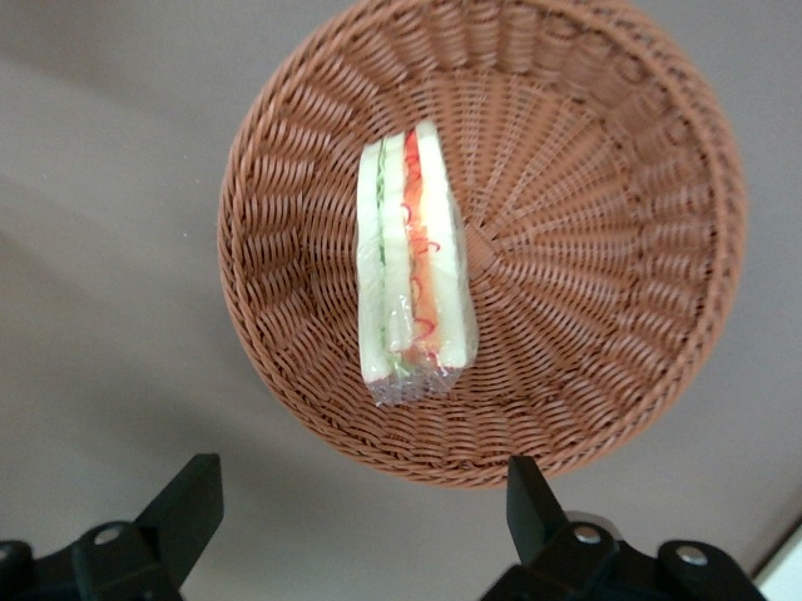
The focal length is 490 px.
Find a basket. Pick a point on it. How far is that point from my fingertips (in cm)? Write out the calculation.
Where the fingertips would meet: at (368, 462), depth ≈ 16.3 cm
Basket: at (602, 188), depth ≈ 29.4 cm
Forward = object depth − fingertip depth = 29.4 − 16.3 = 13.1 cm
Right of the fingertips ≈ 13.2 cm
Down from the fingertips ≈ -12.5 cm
Straight-line distance = √(forward² + right² + down²) = √(13.1² + 13.2² + (-12.5)²) = 22.4 cm
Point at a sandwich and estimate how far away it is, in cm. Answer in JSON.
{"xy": [414, 268], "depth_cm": 23.0}
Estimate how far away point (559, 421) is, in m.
0.312
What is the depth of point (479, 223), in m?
0.304
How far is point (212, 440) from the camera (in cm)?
37.9
